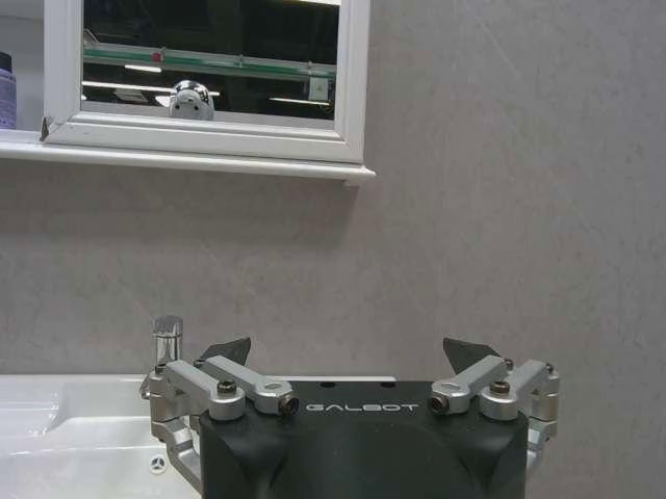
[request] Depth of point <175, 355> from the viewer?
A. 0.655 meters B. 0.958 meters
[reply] A
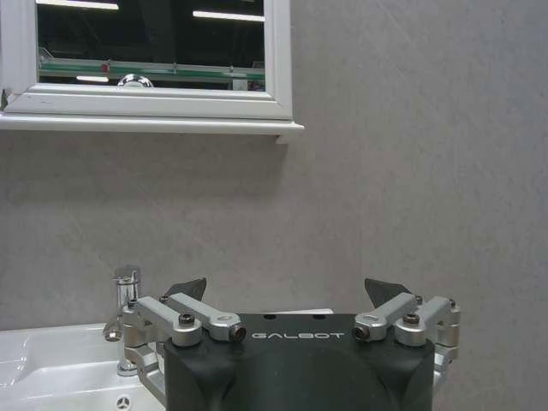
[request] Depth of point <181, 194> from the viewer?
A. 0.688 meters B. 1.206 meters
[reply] A
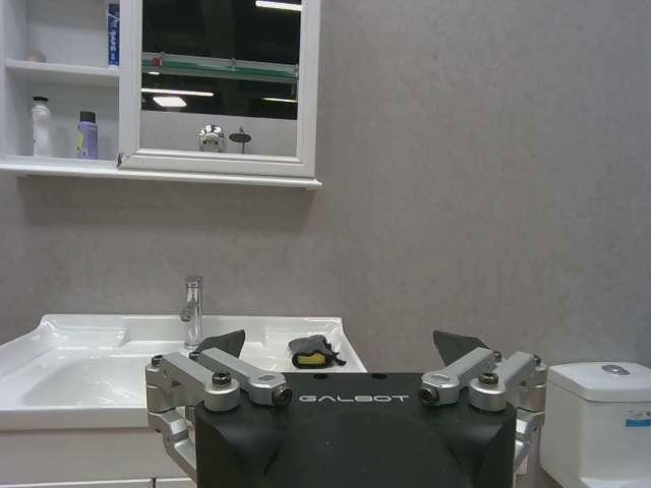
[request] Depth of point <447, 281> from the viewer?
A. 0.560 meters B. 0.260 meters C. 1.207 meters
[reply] C
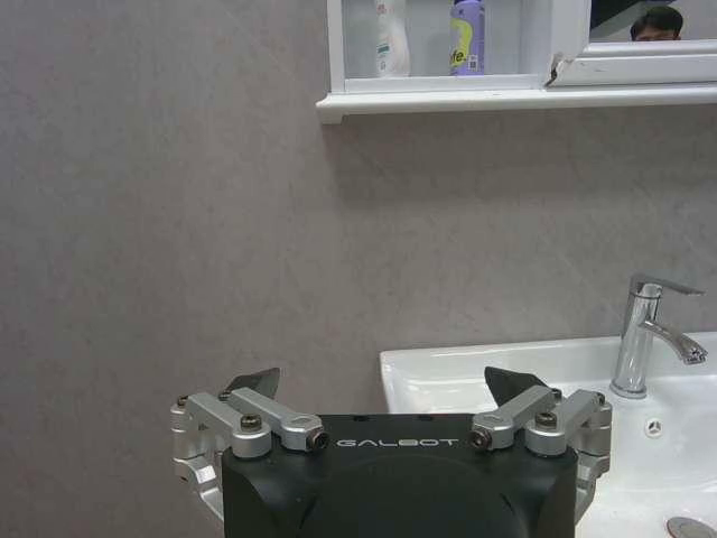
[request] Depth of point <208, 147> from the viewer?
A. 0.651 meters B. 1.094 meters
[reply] A
